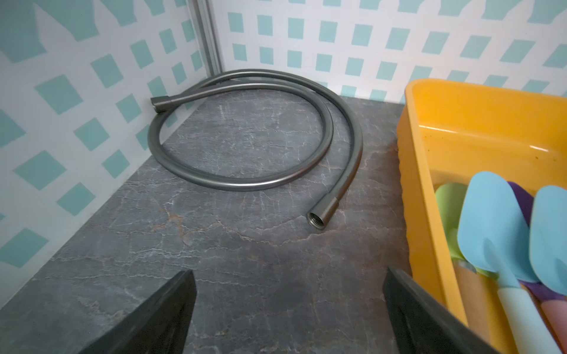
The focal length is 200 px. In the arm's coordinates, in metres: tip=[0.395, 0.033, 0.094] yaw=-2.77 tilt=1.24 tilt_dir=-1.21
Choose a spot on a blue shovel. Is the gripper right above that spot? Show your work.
Blue shovel: pixel (491, 227)
Going straight down, the gripper lands at: (284, 320)
Offset right in the picture ≈ 0.193 m
Offset up in the picture ≈ 0.063 m
Picture right, in the arm's axes = (cos(yaw), sin(yaw)) = (cos(-2.77), sin(-2.77)) = (-0.932, -0.363)
Picture up, in the arm's axes = (-sin(yaw), cos(yaw)) = (0.363, -0.932)
Move = offset right · picture right + offset up · picture up = 0.193 · (-0.932, -0.363) + 0.063 · (0.363, -0.932) = (-0.157, -0.129) m
New position = tip + move = (0.395, 0.033) + (-0.157, -0.129) = (0.238, -0.096) m
Length of the move = √((-0.157)² + (-0.129)²) = 0.203 m
Lined up (within 0.02 m)? 0.203 ≥ 0.02, so no
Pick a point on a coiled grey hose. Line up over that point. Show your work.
Coiled grey hose: pixel (245, 129)
Going straight down, the gripper lands at: (284, 320)
Offset right in the picture ≈ -0.061 m
Offset up in the picture ≈ 0.232 m
Picture right, in the arm's axes = (cos(yaw), sin(yaw)) = (cos(-2.77), sin(-2.77)) = (-0.932, -0.363)
Picture up, in the arm's axes = (-sin(yaw), cos(yaw)) = (0.363, -0.932)
Move = offset right · picture right + offset up · picture up = -0.061 · (-0.932, -0.363) + 0.232 · (0.363, -0.932) = (0.141, -0.194) m
New position = tip + move = (0.395, 0.033) + (0.141, -0.194) = (0.536, -0.161) m
Length of the move = √(0.141² + (-0.194)²) = 0.240 m
Lined up to begin with (within 0.02 m)? 0.240 ≥ 0.02, so no
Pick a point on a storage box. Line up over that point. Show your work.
Storage box: pixel (478, 129)
Going straight down, the gripper lands at: (284, 320)
Offset right in the picture ≈ 0.285 m
Offset up in the picture ≈ 0.213 m
Picture right, in the arm's axes = (cos(yaw), sin(yaw)) = (cos(-2.77), sin(-2.77)) = (-0.932, -0.363)
Picture up, in the arm's axes = (-sin(yaw), cos(yaw)) = (0.363, -0.932)
Move = offset right · picture right + offset up · picture up = 0.285 · (-0.932, -0.363) + 0.213 · (0.363, -0.932) = (-0.188, -0.302) m
New position = tip + move = (0.395, 0.033) + (-0.188, -0.302) = (0.207, -0.269) m
Length of the move = √((-0.188)² + (-0.302)²) = 0.356 m
Lined up to begin with (within 0.02 m)? 0.356 ≥ 0.02, so no
